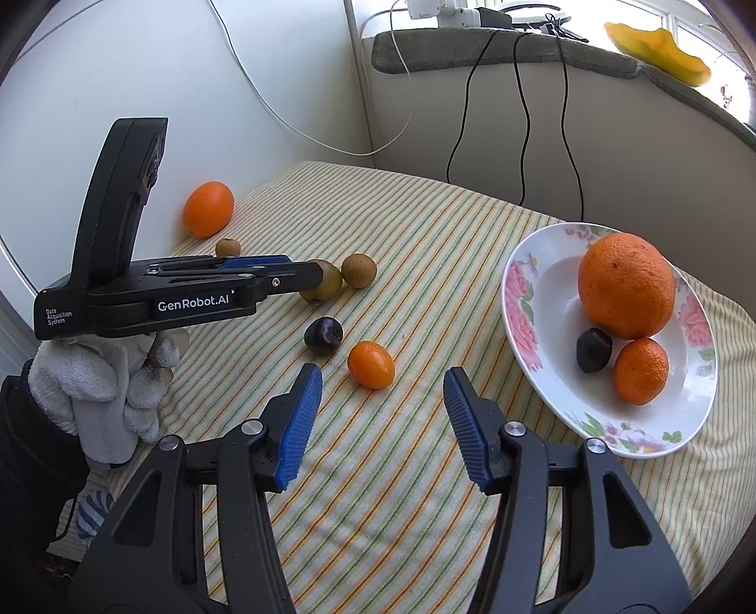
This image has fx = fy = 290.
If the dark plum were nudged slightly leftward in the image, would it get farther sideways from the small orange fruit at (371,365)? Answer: no
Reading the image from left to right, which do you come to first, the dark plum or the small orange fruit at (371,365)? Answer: the small orange fruit
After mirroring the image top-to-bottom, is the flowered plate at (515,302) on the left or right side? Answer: right
